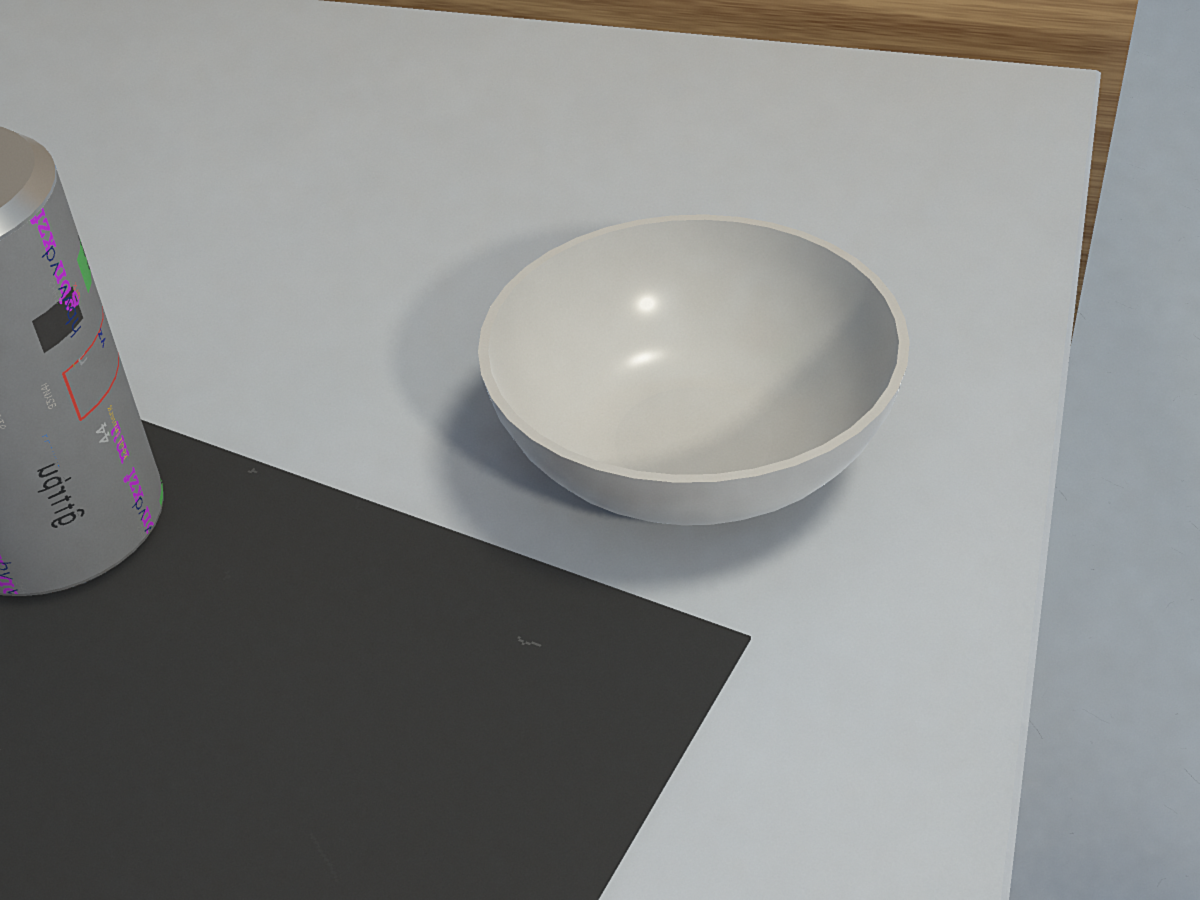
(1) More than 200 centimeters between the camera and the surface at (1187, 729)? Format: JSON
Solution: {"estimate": false}
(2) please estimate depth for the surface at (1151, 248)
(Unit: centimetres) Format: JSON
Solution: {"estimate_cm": 187.1}
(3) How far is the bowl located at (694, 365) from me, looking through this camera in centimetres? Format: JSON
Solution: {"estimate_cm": 50.3}
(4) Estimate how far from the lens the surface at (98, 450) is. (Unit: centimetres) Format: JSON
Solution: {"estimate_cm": 42.6}
